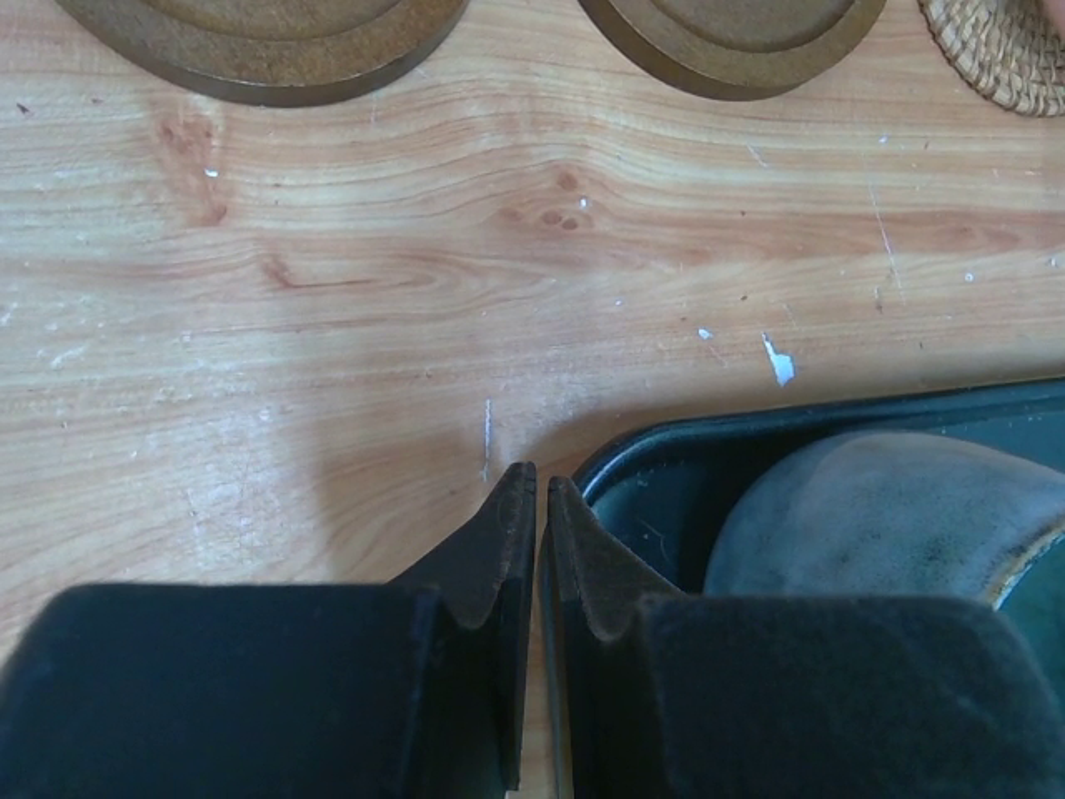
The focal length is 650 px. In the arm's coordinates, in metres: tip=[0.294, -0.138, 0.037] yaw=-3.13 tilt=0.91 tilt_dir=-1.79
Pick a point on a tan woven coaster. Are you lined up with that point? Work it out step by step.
Tan woven coaster: pixel (1004, 45)
Going straight down, the gripper lands at: (511, 473)
Gap right in the picture ≈ 0.160 m
Gap up in the picture ≈ 0.140 m
Picture right, in the arm's axes = (cos(yaw), sin(yaw)) = (cos(-3.13), sin(-3.13)) = (-1.000, -0.012)
Picture up, in the arm's axes = (-sin(yaw), cos(yaw)) = (0.012, -1.000)
Move = gap right × picture right + gap up × picture up = 0.160 × (-1.000, -0.012) + 0.140 × (0.012, -1.000) = (-0.158, -0.142) m
Target = tip + move = (0.294, -0.138) + (-0.158, -0.142) = (0.136, -0.280) m
Length of the move = √((-0.158)² + (-0.142)²) = 0.212 m
Lined up (within 0.02 m)? 0.212 ≥ 0.02, so no
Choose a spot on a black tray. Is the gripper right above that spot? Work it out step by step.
Black tray: pixel (663, 486)
Going straight down, the gripper lands at: (511, 473)
Gap right in the picture ≈ 0.045 m
Gap up in the picture ≈ -0.004 m
Picture right, in the arm's axes = (cos(yaw), sin(yaw)) = (cos(-3.13), sin(-3.13)) = (-1.000, -0.012)
Picture up, in the arm's axes = (-sin(yaw), cos(yaw)) = (0.012, -1.000)
Move = gap right × picture right + gap up × picture up = 0.045 × (-1.000, -0.012) + (-0.004) × (0.012, -1.000) = (-0.045, 0.003) m
Target = tip + move = (0.294, -0.138) + (-0.045, 0.003) = (0.249, -0.135) m
Length of the move = √((-0.045)² + 0.003²) = 0.045 m
Lined up (within 0.02 m)? 0.045 ≥ 0.02, so no
